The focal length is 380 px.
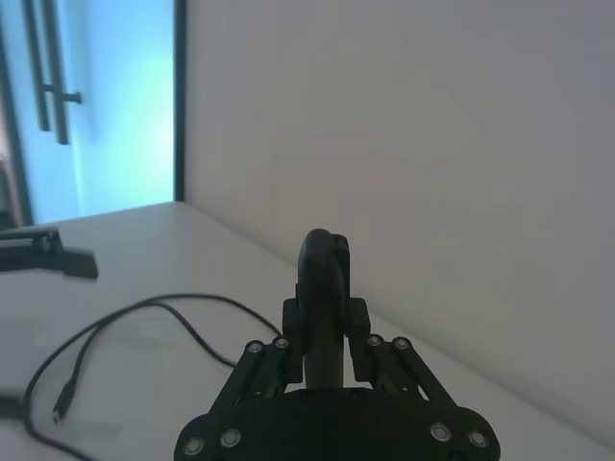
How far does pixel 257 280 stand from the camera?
0.555 meters

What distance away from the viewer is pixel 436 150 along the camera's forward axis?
0.463m

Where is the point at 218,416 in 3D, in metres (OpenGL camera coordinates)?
(-0.025, -0.052, -0.104)

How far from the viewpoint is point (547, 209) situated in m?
0.408

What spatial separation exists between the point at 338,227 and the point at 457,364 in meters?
0.257

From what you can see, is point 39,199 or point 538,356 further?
point 39,199

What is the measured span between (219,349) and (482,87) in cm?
40.6

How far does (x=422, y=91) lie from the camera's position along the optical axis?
0.454 metres

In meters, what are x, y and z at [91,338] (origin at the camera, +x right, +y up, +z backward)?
(-0.232, -0.115, -0.399)

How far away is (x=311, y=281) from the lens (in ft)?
0.501

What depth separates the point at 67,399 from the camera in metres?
0.329

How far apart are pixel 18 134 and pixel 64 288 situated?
3.739 ft

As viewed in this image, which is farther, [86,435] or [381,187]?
[381,187]

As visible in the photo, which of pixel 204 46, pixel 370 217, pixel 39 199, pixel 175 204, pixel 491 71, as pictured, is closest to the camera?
pixel 491 71

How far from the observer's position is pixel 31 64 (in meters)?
1.084

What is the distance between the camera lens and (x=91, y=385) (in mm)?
351

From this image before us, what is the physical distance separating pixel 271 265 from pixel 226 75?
0.329 meters
